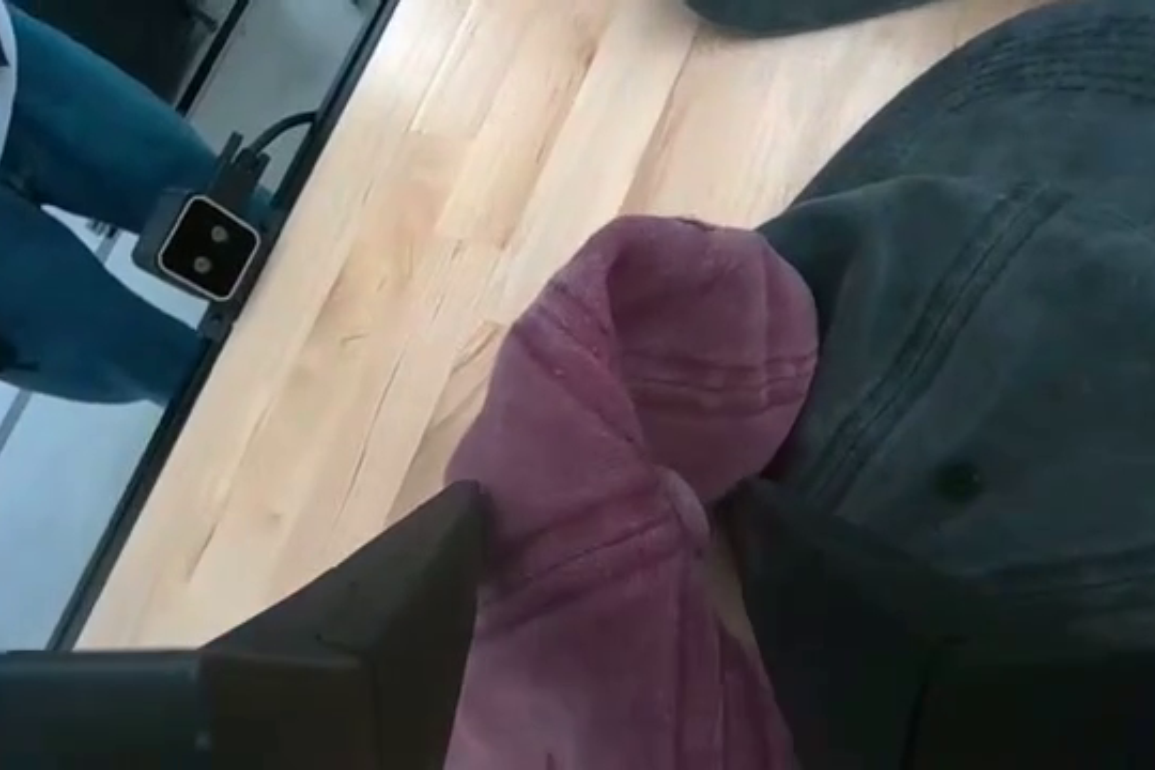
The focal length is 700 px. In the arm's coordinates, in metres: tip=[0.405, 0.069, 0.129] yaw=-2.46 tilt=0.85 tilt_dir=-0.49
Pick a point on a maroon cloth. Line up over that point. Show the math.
Maroon cloth: pixel (627, 698)
Spot straight below the gripper: (615, 507)
Error right in the picture ≈ -0.002 m
Error up in the picture ≈ -0.028 m
Picture right, in the arm's axes = (cos(yaw), sin(yaw)) = (cos(-2.46), sin(-2.46)) = (-0.777, -0.630)
Picture up, in the arm's axes = (-sin(yaw), cos(yaw)) = (0.630, -0.777)
Move = error right × picture right + error up × picture up = -0.002 × (-0.777, -0.630) + (-0.028) × (0.630, -0.777) = (-0.016, 0.023) m
New position = tip + move = (0.405, 0.069) + (-0.016, 0.023) = (0.389, 0.092) m
Distance to move = √((-0.016)² + 0.023²) = 0.028 m
Lined up before the move (within 0.02 m)? 0.028 ≥ 0.02, so no
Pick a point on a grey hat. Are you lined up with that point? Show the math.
Grey hat: pixel (1008, 238)
Spot straight below the gripper: (615, 507)
Error right in the picture ≈ 0.079 m
Error up in the picture ≈ 0.072 m
Picture right, in the arm's axes = (cos(yaw), sin(yaw)) = (cos(-2.46), sin(-2.46)) = (-0.777, -0.630)
Picture up, in the arm's axes = (-sin(yaw), cos(yaw)) = (0.630, -0.777)
Move = error right × picture right + error up × picture up = 0.079 × (-0.777, -0.630) + 0.072 × (0.630, -0.777) = (-0.016, -0.106) m
New position = tip + move = (0.405, 0.069) + (-0.016, -0.106) = (0.389, -0.037) m
Distance to move = √((-0.016)² + (-0.106)²) = 0.107 m
Lined up (within 0.02 m)? 0.107 ≥ 0.02, so no
